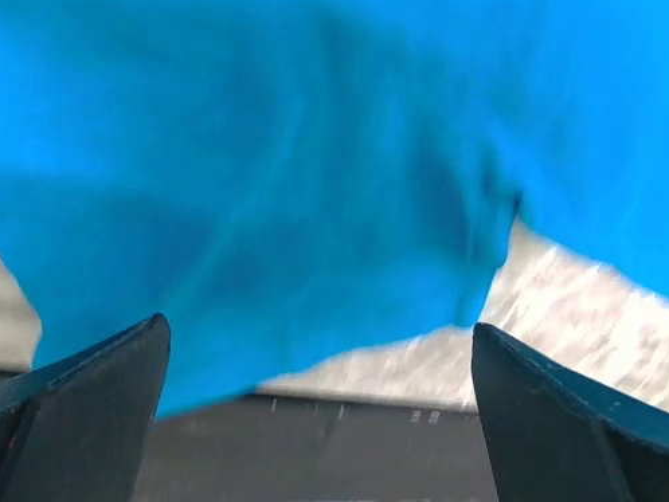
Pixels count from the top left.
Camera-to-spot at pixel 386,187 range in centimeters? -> 18.2
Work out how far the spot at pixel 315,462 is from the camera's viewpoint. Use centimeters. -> 24.4
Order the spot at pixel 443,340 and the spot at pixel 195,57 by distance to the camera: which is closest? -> spot at pixel 195,57
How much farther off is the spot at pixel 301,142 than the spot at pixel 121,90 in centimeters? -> 2.3
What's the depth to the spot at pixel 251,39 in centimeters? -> 14.6
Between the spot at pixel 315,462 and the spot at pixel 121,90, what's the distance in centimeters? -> 18.1
